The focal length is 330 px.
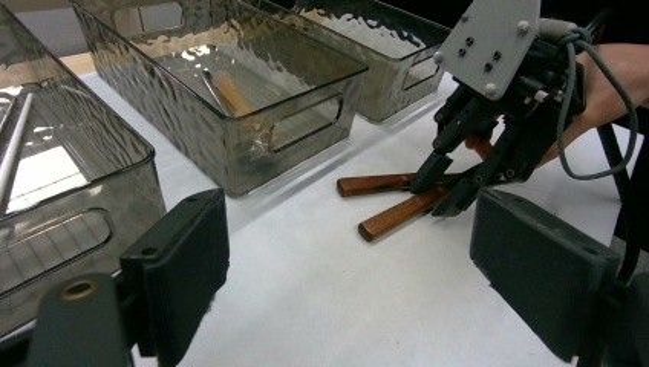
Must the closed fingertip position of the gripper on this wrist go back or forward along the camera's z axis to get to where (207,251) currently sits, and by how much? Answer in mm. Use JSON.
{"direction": "back", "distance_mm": 29}

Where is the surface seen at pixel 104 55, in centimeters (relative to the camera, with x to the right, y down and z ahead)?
(-21.2, -12.4, 32.0)

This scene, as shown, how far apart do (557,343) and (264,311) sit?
0.166m

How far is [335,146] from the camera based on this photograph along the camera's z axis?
1.095 feet

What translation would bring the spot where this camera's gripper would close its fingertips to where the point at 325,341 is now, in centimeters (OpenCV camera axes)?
(-0.9, 8.7, 8.2)

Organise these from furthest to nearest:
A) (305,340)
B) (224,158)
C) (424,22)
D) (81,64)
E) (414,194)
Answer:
(424,22) → (81,64) → (414,194) → (224,158) → (305,340)

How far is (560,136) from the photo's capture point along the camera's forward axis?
20.8 centimetres

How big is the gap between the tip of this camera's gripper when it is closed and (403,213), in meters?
0.164

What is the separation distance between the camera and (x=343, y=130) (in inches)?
12.98

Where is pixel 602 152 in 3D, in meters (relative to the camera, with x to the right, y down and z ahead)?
(0.336, -0.037, 0.395)

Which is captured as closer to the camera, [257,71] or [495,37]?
[495,37]

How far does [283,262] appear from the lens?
0.229m

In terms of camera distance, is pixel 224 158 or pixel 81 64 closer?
pixel 224 158

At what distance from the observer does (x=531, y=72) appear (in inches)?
7.90

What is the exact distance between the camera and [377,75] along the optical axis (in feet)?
1.114

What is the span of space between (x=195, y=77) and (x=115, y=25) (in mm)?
94

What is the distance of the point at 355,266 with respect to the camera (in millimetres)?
235

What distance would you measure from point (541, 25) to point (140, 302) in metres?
0.234

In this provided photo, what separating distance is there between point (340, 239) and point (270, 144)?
3.53 inches

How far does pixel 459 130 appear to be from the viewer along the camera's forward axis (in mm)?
261

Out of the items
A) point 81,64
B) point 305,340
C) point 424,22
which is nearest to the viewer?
point 305,340

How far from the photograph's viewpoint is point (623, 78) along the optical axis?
224mm

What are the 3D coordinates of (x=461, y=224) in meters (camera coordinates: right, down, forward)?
(0.117, 0.035, 0.280)

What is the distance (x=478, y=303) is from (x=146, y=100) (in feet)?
1.037

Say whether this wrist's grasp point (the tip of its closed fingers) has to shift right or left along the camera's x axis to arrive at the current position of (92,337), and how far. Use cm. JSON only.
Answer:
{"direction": "left", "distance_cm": 4.5}

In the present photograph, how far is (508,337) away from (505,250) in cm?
17.4

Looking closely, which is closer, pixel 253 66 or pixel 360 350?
pixel 360 350
